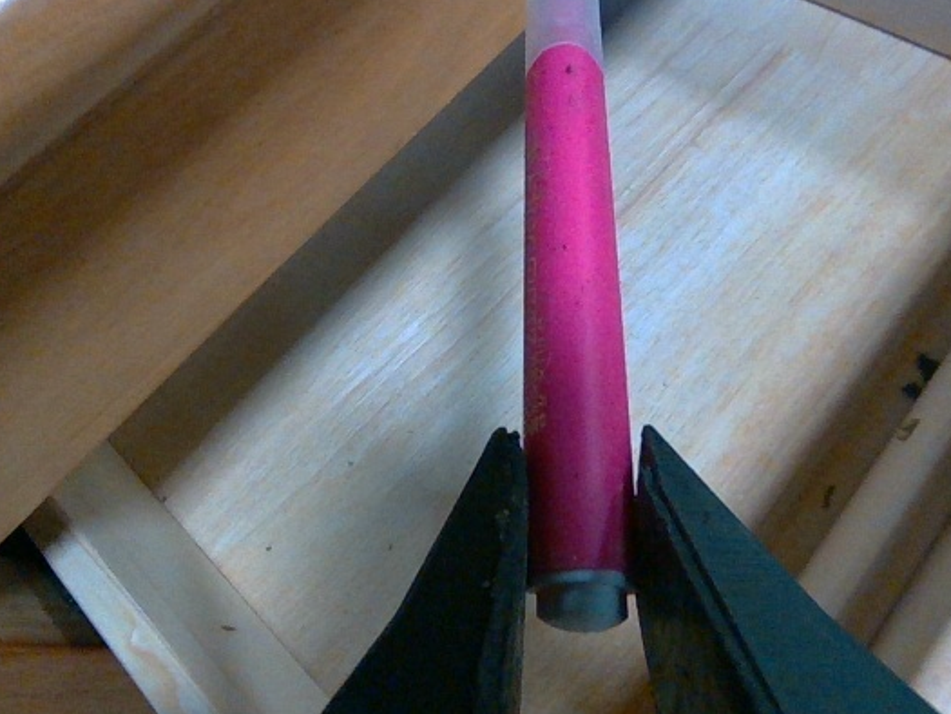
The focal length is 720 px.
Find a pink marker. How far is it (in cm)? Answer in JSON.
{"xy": [576, 428], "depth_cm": 9.4}
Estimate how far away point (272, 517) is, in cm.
25.3
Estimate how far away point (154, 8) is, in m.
0.097
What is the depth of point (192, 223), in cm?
13.9
